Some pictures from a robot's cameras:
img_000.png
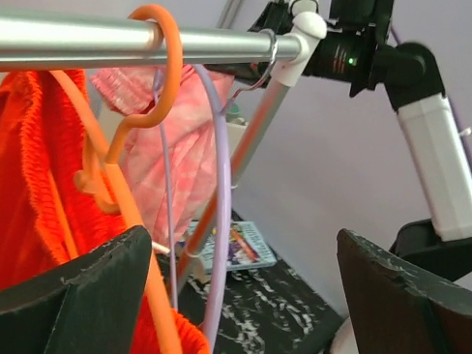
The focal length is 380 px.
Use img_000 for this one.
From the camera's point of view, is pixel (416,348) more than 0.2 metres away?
nope
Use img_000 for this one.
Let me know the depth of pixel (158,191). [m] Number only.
0.543
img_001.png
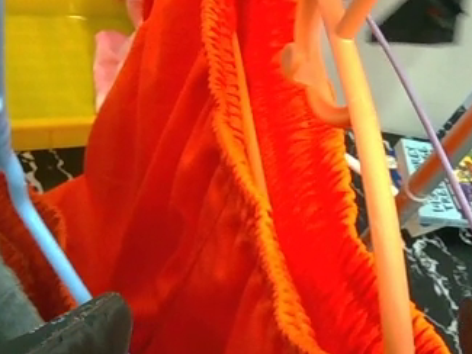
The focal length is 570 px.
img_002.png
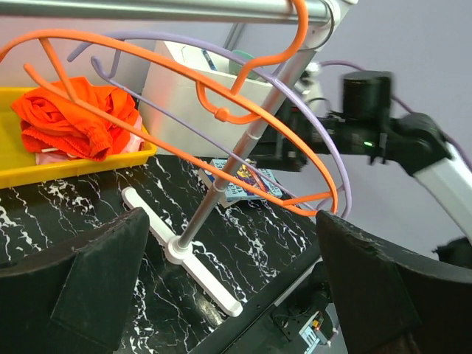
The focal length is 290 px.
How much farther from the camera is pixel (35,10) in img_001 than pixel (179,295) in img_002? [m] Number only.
0.207
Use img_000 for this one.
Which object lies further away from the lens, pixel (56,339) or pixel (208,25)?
pixel (208,25)
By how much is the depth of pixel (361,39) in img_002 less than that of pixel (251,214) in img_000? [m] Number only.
0.345
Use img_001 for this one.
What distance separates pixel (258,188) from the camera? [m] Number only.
0.210
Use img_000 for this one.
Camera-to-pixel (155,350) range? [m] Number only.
0.188
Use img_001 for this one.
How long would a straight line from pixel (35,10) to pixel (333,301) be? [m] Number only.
0.707
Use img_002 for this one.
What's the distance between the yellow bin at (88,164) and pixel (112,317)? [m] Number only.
0.597
